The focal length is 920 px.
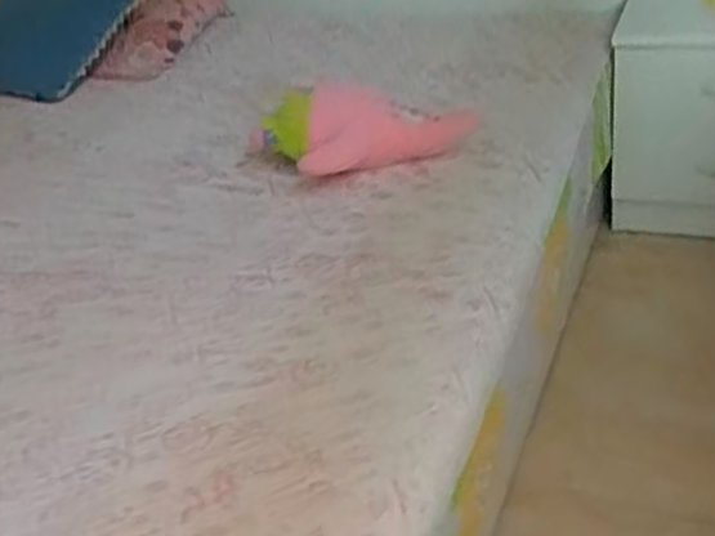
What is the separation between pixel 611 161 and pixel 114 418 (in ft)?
4.65

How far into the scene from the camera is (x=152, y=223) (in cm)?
160.3

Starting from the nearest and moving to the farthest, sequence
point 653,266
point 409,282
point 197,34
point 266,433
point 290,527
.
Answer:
point 290,527, point 266,433, point 409,282, point 653,266, point 197,34

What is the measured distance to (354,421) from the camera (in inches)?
43.62

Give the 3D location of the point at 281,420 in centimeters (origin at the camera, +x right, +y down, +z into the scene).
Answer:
(-9.2, 18.5, 111.8)

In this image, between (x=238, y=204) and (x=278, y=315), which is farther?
(x=238, y=204)

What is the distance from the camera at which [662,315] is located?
1.96 m

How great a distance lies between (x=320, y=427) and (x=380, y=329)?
0.648 feet

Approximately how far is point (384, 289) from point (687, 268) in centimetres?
103.4

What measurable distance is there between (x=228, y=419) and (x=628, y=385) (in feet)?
3.14

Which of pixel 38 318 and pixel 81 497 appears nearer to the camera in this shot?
pixel 81 497

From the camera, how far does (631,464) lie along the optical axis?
5.459ft

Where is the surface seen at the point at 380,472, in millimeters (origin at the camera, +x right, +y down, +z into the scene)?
(26, 230, 1039)

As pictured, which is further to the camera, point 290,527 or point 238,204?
point 238,204

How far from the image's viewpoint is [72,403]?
120.2 cm

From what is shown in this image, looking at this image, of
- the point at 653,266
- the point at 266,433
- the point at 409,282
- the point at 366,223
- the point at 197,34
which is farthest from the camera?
the point at 197,34

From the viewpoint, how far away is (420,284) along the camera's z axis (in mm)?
1317

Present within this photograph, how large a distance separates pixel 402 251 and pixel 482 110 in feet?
1.46

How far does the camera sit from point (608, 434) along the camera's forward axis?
173.7 cm

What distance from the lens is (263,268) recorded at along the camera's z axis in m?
1.45

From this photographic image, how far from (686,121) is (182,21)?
4.579 feet

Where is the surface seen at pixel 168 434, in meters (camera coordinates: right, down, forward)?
(-0.230, 0.203, 1.116)

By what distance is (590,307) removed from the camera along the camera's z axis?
203.3cm
